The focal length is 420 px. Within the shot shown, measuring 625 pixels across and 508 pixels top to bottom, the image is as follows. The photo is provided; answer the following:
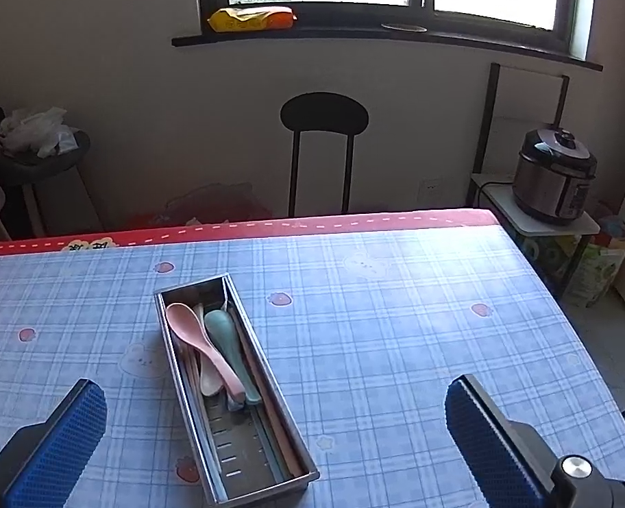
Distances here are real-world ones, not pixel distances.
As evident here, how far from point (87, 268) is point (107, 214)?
898mm

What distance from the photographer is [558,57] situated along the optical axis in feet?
4.182

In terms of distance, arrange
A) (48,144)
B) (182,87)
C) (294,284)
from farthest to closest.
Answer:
1. (182,87)
2. (48,144)
3. (294,284)

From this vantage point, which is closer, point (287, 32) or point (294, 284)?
point (294, 284)

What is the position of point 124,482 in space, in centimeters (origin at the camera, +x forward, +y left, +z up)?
(33.9, 17.9, -22.5)

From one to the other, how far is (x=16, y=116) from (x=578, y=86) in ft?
6.576

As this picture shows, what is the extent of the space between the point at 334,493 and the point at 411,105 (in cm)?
127.5

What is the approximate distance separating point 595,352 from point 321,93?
1.414 meters

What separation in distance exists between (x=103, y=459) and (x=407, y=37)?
4.354ft

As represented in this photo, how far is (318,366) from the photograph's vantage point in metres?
0.467

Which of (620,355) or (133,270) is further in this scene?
(620,355)

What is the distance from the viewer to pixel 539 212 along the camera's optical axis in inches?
50.02

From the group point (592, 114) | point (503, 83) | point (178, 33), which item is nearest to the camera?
point (178, 33)

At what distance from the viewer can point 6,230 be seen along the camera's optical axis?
3.004 feet

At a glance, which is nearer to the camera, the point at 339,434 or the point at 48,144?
the point at 339,434

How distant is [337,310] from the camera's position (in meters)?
0.539

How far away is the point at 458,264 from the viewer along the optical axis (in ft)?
2.009

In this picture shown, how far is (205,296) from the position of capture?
20.66 inches

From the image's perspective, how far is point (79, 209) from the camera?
50.79 inches

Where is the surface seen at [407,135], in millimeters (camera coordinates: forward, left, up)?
(1417, -337, 413)

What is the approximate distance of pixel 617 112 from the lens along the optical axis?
1429 millimetres

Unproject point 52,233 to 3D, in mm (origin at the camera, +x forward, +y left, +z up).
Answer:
(1321, 938, 78)

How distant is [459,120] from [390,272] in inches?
40.98
